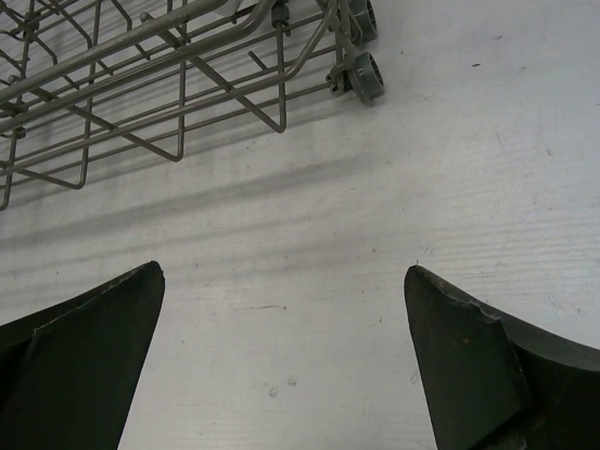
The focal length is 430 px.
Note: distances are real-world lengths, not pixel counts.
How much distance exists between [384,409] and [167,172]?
25.6 cm

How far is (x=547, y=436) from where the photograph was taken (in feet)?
0.22

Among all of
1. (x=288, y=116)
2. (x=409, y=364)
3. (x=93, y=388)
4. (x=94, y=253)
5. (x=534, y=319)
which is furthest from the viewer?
(x=94, y=253)

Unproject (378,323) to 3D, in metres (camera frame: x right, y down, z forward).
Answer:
(0.048, 0.061, 0.261)

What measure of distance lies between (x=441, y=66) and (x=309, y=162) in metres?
0.11

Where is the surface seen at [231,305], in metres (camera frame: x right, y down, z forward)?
(-0.050, 0.059, 0.311)

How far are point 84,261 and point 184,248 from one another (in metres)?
0.12

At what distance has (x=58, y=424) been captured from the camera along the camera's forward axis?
85 millimetres

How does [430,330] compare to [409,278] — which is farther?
[409,278]

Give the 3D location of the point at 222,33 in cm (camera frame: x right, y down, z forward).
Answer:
(-3.3, -8.3, 18.2)

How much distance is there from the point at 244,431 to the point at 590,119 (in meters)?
0.28

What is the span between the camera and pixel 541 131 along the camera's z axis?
0.24 m

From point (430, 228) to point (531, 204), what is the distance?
57mm

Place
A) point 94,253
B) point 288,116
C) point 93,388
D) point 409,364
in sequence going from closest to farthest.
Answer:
point 93,388, point 409,364, point 288,116, point 94,253

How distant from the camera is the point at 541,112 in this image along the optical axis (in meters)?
0.25

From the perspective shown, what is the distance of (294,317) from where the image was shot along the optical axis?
0.29 meters

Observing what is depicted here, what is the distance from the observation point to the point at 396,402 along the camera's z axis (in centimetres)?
24.7

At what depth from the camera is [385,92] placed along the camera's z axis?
29.4 centimetres

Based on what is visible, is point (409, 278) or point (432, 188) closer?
point (409, 278)

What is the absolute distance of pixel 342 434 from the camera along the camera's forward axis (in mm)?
256

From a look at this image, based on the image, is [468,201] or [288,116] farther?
[288,116]

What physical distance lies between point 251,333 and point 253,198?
9.9cm

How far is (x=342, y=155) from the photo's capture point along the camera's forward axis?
29.8 cm
